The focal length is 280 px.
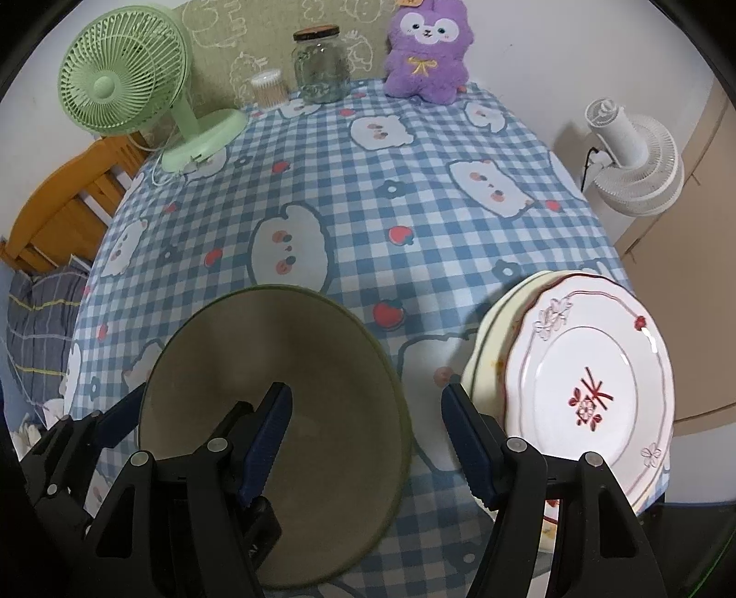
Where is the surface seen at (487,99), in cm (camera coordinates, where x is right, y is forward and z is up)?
(21.9, 36.5, 39.2)

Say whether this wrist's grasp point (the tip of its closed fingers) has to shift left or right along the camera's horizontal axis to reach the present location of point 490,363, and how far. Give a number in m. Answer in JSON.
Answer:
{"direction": "right", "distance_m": 0.073}

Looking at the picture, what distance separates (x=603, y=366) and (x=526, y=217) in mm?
169

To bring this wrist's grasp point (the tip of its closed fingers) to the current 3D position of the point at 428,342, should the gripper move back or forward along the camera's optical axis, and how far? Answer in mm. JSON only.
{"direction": "forward", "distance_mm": 78}

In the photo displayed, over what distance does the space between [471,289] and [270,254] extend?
182 millimetres

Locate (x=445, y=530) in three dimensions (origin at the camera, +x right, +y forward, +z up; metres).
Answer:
(0.055, 0.151, -0.150)

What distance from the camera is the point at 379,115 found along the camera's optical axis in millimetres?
343

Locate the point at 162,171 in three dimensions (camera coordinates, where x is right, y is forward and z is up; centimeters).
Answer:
(-35.0, 34.6, 24.9)

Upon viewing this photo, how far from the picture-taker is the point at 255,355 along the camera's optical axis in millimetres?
137

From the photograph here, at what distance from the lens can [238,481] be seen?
0.07m

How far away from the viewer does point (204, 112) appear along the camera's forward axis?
39.1 cm

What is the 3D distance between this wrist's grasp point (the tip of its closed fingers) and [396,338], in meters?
0.09

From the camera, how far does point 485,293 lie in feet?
0.71

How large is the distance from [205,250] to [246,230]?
5.0cm

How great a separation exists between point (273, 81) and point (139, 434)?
1.636 feet

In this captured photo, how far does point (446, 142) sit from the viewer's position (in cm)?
30.7

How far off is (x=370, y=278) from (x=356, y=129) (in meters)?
0.24

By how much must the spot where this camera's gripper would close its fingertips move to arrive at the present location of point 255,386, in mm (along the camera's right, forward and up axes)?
(-61, 13, -2)

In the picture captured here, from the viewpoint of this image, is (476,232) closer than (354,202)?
Yes

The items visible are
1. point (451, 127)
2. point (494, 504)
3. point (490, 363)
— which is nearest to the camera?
point (494, 504)

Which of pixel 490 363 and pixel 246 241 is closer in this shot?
pixel 490 363

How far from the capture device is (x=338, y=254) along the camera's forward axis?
243mm

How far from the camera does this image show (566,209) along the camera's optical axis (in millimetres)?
255

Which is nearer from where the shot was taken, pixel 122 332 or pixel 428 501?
pixel 428 501

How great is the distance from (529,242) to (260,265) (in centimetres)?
25.8

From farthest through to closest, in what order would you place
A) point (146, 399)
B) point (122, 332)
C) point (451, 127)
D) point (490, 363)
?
point (451, 127) → point (122, 332) → point (490, 363) → point (146, 399)

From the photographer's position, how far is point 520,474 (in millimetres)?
60
